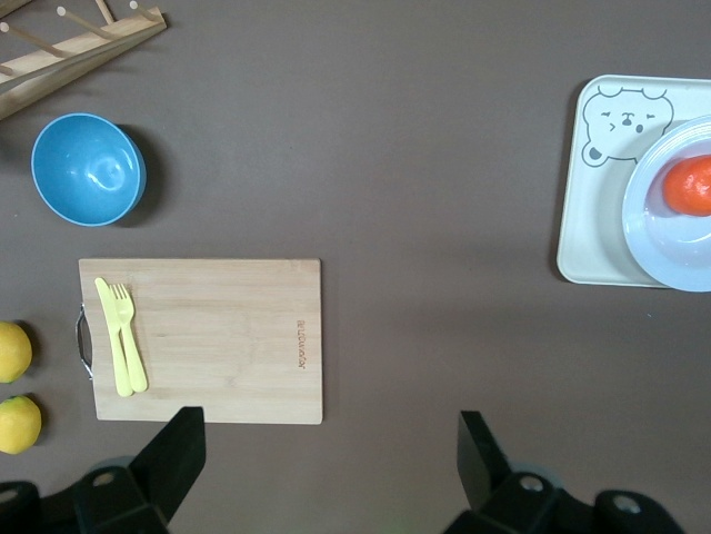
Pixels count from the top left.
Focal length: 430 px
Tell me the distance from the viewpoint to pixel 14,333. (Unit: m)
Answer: 0.59 m.
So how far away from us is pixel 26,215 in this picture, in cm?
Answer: 59 cm.
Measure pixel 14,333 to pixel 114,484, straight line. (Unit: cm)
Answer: 64 cm.
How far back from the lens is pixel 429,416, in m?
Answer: 0.63 m.
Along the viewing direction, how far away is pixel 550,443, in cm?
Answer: 63 cm.
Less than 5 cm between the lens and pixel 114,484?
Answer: No.
